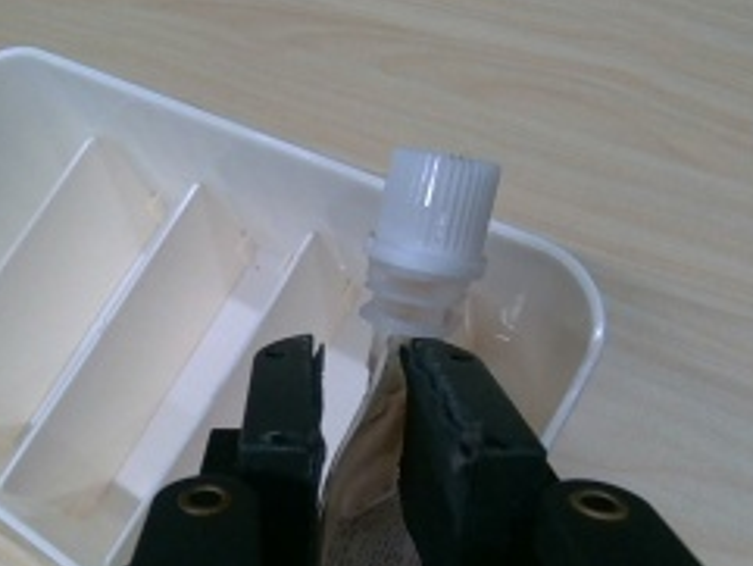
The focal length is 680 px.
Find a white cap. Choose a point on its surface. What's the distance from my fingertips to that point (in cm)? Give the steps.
Where the fingertips would meet: pixel (346, 380), depth ≈ 11.2 cm
White cap: pixel (438, 198), depth ≈ 10.1 cm
Forward = object depth - fingertip depth = 10.1 - 11.2 = -1.1 cm
Right of the fingertips ≈ 1.3 cm
Down from the fingertips ≈ -2.8 cm
Distance = √(forward² + right² + down²) = √((-1.1)² + 1.3² + (-2.8)²) = 3.3 cm
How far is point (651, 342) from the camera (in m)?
0.244
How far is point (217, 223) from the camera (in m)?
0.256
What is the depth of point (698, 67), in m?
0.275
